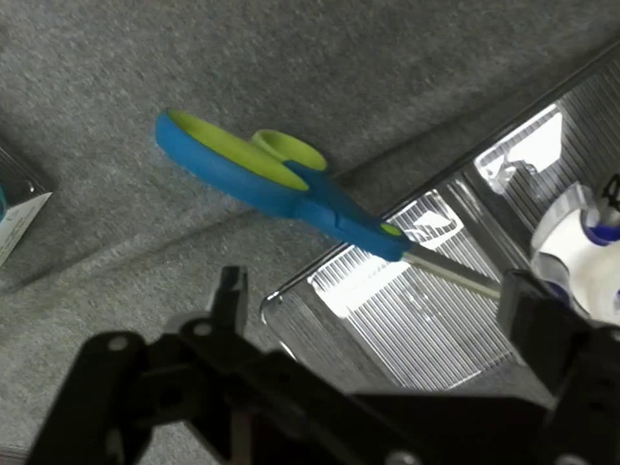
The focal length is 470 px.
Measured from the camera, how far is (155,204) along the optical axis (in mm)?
278

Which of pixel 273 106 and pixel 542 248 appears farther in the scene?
pixel 273 106

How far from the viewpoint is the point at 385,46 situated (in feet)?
0.776

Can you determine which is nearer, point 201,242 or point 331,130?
point 331,130

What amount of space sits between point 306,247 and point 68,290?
16.0 centimetres

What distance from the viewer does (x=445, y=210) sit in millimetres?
254

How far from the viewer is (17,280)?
1.010ft

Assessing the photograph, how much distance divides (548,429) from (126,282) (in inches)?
10.48

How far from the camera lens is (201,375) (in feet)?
0.357

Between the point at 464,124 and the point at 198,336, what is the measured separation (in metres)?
0.184

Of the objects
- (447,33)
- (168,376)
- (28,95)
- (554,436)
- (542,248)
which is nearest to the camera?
(554,436)

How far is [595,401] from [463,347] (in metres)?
0.190

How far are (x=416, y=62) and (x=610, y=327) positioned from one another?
15.9 cm

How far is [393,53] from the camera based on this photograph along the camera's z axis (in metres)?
0.237

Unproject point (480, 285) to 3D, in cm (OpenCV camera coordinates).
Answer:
(9.1, 2.9, 25.8)

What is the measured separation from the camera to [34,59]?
0.875 feet

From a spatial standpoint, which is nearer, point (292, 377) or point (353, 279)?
point (292, 377)

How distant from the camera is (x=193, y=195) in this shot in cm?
27.3

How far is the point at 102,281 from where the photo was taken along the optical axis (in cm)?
29.7

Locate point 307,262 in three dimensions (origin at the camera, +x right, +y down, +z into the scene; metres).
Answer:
(-0.002, 0.017, 0.272)

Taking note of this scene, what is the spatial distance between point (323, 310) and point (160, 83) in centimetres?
15.8

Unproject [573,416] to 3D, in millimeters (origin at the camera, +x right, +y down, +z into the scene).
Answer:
(44, 31, 82)

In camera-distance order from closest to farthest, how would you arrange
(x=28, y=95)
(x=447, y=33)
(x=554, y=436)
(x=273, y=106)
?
(x=554, y=436) → (x=447, y=33) → (x=273, y=106) → (x=28, y=95)
